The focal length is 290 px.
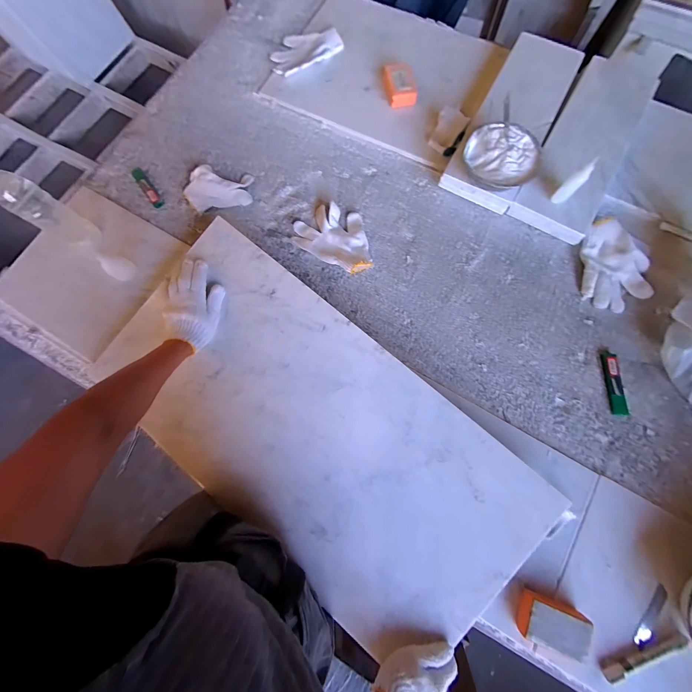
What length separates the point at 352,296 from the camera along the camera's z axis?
1.988ft

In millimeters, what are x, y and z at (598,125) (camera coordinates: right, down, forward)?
(544, -475, 629)

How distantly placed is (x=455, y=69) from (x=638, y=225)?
587 mm

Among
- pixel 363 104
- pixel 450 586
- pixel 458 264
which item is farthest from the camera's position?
pixel 363 104

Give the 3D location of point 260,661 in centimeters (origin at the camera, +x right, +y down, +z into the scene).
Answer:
(-5.6, 20.8, 19.2)

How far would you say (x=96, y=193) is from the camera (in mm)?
660

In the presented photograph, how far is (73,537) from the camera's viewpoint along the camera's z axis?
47.41 inches

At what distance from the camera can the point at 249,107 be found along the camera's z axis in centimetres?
71.7

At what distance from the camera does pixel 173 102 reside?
0.726 m

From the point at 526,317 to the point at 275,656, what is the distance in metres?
0.627

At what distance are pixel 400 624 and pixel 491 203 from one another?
800 millimetres

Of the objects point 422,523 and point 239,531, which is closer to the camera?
point 239,531

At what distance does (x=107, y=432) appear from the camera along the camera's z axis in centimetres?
32.1

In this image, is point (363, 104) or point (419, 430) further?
point (363, 104)

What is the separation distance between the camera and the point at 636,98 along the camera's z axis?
25.36 inches

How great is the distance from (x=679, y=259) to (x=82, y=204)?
131.8 cm

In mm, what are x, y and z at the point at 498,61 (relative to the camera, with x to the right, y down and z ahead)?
(377, -704, 722)

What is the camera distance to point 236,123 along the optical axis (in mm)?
712

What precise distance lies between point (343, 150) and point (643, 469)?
34.69 inches

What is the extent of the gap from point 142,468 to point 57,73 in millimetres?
2173

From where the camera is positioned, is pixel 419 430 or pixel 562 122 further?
pixel 562 122

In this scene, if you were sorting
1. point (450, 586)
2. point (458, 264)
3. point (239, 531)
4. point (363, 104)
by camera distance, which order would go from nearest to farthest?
point (239, 531) < point (450, 586) < point (458, 264) < point (363, 104)

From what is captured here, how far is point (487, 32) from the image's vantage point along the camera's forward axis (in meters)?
1.389
